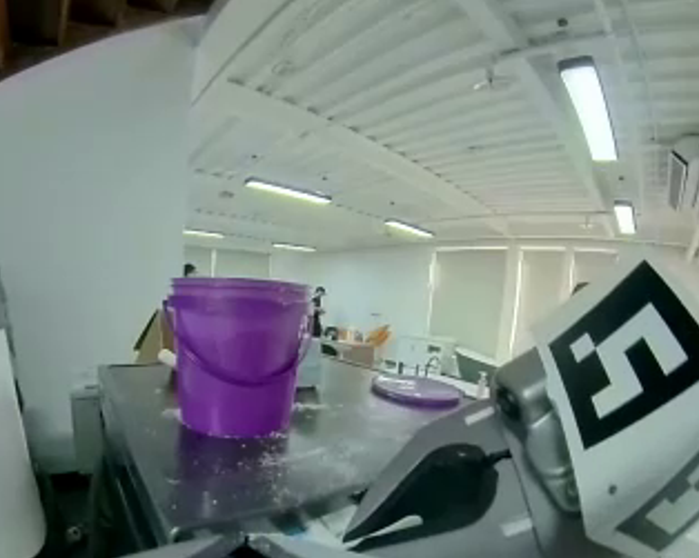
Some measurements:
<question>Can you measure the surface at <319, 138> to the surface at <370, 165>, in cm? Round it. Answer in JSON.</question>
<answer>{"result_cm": 77}</answer>
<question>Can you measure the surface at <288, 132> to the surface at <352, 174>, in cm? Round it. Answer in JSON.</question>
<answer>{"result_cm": 135}</answer>
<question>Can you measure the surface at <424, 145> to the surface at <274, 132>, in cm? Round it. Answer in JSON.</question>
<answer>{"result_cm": 137}</answer>
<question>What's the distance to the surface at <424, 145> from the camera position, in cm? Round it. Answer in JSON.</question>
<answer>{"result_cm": 336}</answer>
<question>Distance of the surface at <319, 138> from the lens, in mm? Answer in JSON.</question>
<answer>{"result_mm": 2901}</answer>
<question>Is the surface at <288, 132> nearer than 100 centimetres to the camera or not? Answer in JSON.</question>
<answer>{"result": false}</answer>
